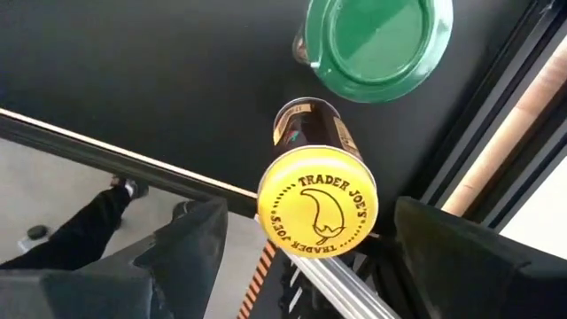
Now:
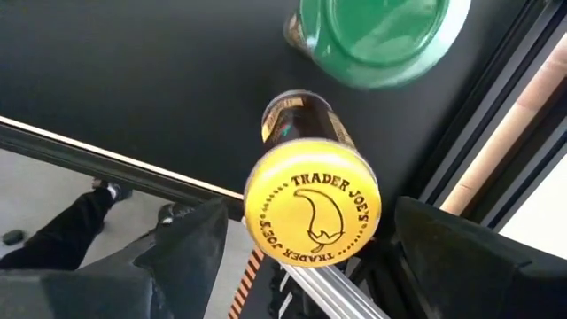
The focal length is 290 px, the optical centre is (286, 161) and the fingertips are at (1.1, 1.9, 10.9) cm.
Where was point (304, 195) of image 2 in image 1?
[310, 194]
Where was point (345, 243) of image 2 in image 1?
[346, 236]
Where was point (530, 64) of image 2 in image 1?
[528, 69]
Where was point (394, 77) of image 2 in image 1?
[389, 92]
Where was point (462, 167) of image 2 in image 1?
[463, 168]
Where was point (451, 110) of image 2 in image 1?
[452, 114]
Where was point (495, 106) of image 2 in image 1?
[494, 111]
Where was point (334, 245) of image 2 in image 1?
[336, 238]
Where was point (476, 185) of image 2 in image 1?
[478, 185]
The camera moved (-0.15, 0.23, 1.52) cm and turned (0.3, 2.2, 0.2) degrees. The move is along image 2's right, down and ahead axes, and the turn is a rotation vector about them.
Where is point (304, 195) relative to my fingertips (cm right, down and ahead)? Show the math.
In image 1: (310, 194)
Lens distortion: small
Without the rotation = (310, 194) rotated by (-0.3, -2.2, -0.2) degrees = (299, 195)
Parallax in x = 299 - 304 = -5 px, too small to triangulate
Estimated depth ≈ 8.2 cm
Right of the camera = (x - centre x) · depth / focal length = (304 - 286) · 8.2 / 290 = 0.5 cm
Down from the camera = (y - centre y) · depth / focal length = (195 - 161) · 8.2 / 290 = 1.0 cm
From the fingertips = (right, down, depth) - fingertips = (0.5, 1.0, 8.2) - (1.1, 1.9, 10.9) = (-0.6, -0.9, -2.7) cm
Between the fingers? maybe
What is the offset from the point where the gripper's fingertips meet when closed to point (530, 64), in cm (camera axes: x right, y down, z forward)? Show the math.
In image 1: (528, 69)
Lens distortion: small
Without the rotation = (528, 69) rotated by (-0.3, -2.2, -0.2) degrees = (509, 73)
Parallax in x = 509 - 530 = -21 px
Pixels from centre = 509 - 286 = 223 px
Depth = (focal length · move right - pixels from centre · move ahead) / parallax = (290 · (-0.15) - 223 · 1.52) / (-21) = (-43.5 - 338.96) / (-21) = -382.46 / (-21) = 18.2 cm
Right of the camera ≈ 15.5 cm
Down from the camera ≈ -6.2 cm
From the fingertips = (right, down, depth) - fingertips = (15.5, -6.2, 18.2) - (1.1, 1.9, 10.9) = (14.4, -8.1, 7.3) cm
Between the fingers? no
